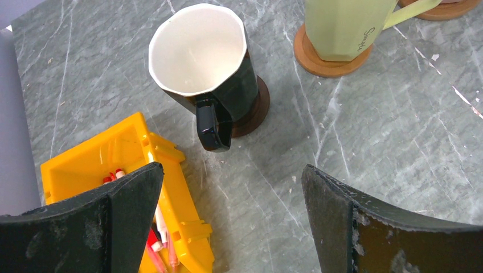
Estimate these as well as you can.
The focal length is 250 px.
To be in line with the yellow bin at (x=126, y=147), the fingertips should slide 5in to the left.
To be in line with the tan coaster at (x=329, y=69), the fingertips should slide 4in to the right.
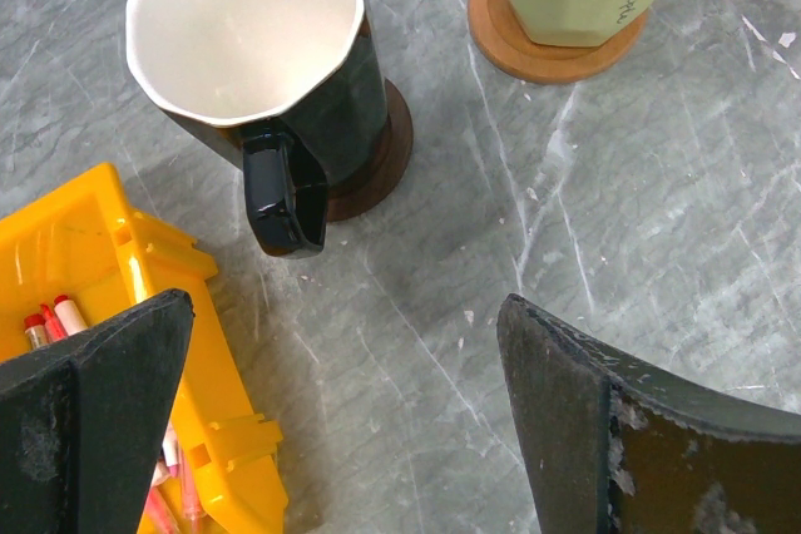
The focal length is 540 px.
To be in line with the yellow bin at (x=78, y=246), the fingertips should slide 5in to the left.
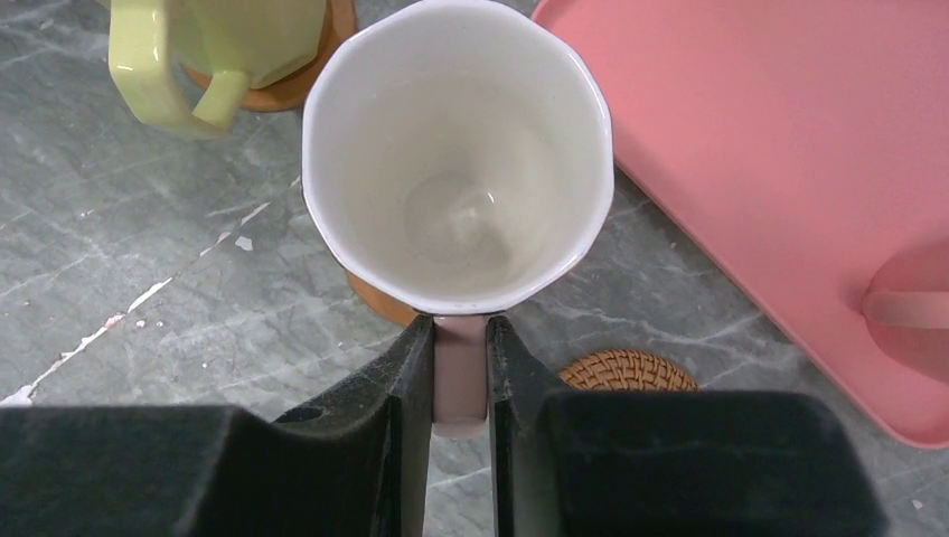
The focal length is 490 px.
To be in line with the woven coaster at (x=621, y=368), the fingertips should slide 3in to the right.
